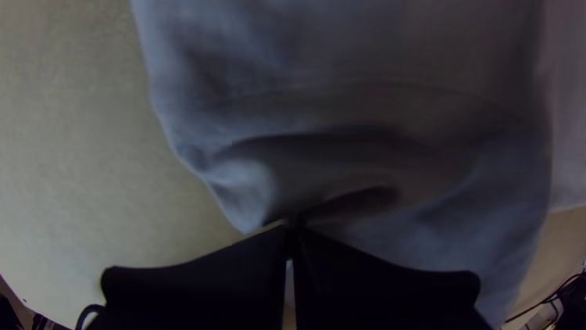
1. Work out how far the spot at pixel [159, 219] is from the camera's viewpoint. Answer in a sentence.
I'd say 11.1 cm.
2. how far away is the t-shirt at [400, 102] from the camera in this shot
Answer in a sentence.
It's about 9.1 cm away.
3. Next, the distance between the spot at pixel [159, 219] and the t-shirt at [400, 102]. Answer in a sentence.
It comes to 11.2 cm.
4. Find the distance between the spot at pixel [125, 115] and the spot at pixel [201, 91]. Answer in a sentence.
It's about 3.4 cm.
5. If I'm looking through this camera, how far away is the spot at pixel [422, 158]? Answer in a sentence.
It's roughly 10.2 cm from the lens.
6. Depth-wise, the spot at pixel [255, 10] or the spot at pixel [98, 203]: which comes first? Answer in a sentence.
That's the spot at pixel [255, 10].
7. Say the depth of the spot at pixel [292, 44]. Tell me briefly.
8.0 cm, roughly.
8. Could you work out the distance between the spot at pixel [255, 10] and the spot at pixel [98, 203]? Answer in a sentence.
The distance is about 11.1 cm.
